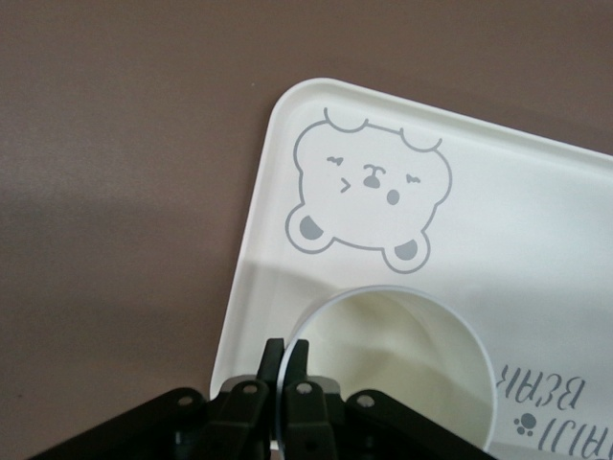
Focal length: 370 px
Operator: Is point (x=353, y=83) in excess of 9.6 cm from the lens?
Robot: Yes
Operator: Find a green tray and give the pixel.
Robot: This photo doesn't show any green tray.
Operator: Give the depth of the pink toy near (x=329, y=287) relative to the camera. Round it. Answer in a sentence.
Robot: I'd need a view that shows the pink toy, and this one doesn't.
